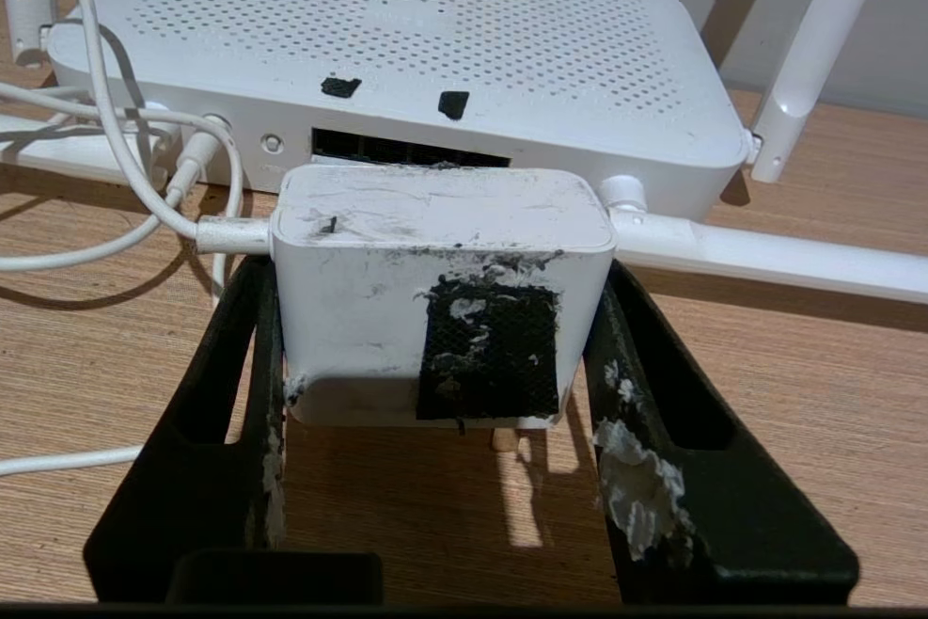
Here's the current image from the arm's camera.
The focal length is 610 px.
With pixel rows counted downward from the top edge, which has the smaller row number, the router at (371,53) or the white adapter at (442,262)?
the router
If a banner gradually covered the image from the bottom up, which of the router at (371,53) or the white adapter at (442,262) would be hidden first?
the white adapter
